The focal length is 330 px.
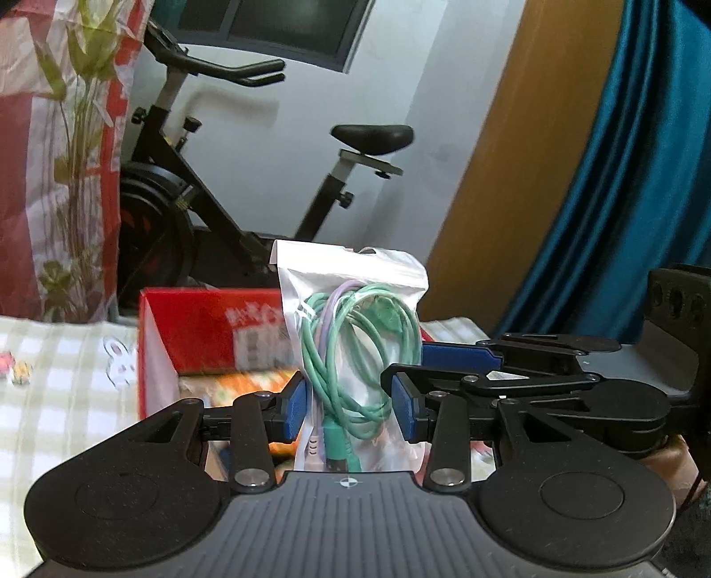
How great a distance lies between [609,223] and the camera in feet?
2.218

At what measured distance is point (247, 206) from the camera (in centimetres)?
119.8

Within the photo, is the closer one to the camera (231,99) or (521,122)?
(521,122)

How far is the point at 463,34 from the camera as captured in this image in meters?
0.776

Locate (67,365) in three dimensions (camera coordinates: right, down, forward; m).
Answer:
(-0.352, 0.081, 0.297)

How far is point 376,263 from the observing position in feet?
0.615

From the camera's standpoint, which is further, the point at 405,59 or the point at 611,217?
the point at 405,59

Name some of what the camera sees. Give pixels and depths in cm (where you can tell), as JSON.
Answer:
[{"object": "dark teal curtain", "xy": [622, 177], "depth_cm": 61.8}, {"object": "clear plastic bag", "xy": [351, 351]}, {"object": "red box", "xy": [200, 330], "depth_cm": 33.5}, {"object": "black exercise bike", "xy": [209, 205], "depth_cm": 91.2}]

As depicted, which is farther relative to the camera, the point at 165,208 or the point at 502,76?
the point at 165,208

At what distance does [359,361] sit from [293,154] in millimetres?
1148

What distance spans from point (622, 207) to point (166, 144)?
1.273m

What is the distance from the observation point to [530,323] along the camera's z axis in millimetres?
917

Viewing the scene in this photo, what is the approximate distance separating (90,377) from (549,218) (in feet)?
3.365

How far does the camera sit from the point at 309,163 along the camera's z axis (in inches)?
45.97

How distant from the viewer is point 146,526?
0.039 metres

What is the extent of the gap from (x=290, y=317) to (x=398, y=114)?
122.4cm

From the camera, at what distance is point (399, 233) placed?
1099 millimetres

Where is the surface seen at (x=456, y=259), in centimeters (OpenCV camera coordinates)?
(26.7, -10.3, 79.4)
